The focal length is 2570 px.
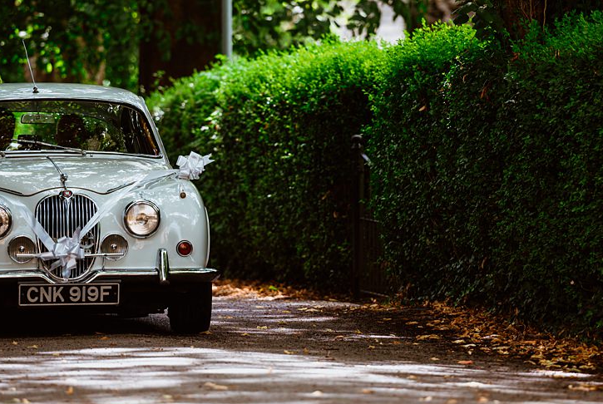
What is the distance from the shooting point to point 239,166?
97.4 feet

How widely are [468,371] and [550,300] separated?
115 inches

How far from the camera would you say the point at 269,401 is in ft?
42.5

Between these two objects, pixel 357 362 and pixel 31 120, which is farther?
pixel 31 120

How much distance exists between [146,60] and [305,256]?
15.5m

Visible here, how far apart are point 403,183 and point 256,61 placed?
6.49m

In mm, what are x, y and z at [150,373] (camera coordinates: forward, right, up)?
(14682, -863, -979)

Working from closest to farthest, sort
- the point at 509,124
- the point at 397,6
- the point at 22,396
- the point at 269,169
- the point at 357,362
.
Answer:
1. the point at 22,396
2. the point at 357,362
3. the point at 509,124
4. the point at 269,169
5. the point at 397,6

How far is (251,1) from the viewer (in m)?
46.6

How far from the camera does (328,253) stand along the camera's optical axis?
2622 centimetres

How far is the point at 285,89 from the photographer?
26.9 meters

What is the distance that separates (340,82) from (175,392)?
1217cm

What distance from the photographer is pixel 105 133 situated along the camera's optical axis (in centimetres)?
2067

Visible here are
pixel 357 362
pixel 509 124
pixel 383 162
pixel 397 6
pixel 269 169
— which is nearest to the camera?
pixel 357 362

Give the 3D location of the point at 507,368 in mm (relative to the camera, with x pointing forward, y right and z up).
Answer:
(15928, 1274, -1030)

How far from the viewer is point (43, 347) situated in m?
17.0

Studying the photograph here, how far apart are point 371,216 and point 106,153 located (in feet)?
17.3

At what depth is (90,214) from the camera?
1796 cm

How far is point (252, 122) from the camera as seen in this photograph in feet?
93.2

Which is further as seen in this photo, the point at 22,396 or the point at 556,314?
the point at 556,314

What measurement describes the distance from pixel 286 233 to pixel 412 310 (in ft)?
17.1

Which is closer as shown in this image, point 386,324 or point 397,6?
point 386,324

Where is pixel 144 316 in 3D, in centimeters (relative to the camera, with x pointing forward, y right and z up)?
(2143, -131, -95)
